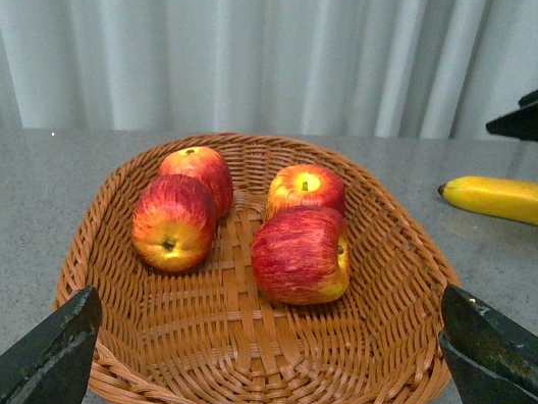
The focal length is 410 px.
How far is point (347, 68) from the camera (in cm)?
61.7
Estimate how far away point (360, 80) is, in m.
0.631
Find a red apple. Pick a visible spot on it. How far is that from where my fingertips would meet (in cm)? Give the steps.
Where the fingertips would meet: pixel (263, 292), depth ~ 10.2 cm
Red apple: pixel (204, 164), depth ~ 35.4 cm
Ahead = object depth - fingertip depth = 35.4 - 10.2 = 25.2 cm
Right of the fingertips ~ -2.9 cm
Down from the fingertips ~ -5.8 cm
Distance = sqrt(ahead**2 + right**2 + down**2) = sqrt(25.2**2 + (-2.9)**2 + (-5.8)**2) = 26.0 cm
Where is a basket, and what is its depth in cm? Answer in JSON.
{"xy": [209, 363], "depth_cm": 24.8}
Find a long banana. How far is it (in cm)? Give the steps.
Pixel: (524, 201)
Edge pixels: (494, 215), (502, 178)
Size in pixels = sqrt((502 - 494)**2 + (215 - 178)**2) = 38 px
Actual size ~ 4.0 cm
Depth = focal length * actual size / size in pixels = 410 * 4.0 / 38 = 43.2 cm
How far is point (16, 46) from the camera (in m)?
0.588
